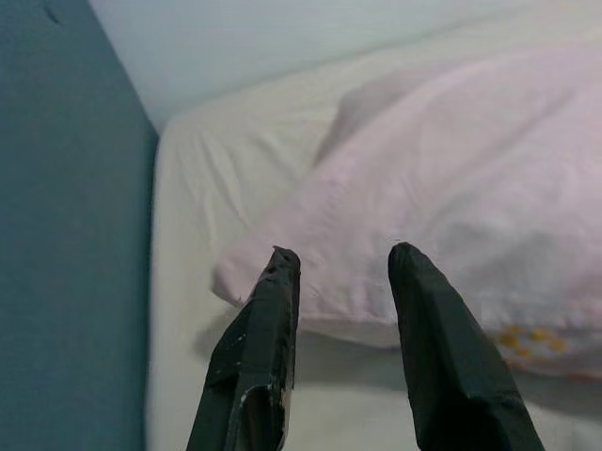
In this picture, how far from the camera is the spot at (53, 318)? 29.7 cm
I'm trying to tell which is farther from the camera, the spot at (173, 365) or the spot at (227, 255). the spot at (173, 365)
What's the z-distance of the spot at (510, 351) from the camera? 24.6 cm
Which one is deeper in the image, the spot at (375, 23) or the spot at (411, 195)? the spot at (375, 23)
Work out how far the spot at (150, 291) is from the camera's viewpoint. 46.1 cm
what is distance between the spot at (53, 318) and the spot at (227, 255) 14.6 cm
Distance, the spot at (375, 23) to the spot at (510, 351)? 80.3 cm
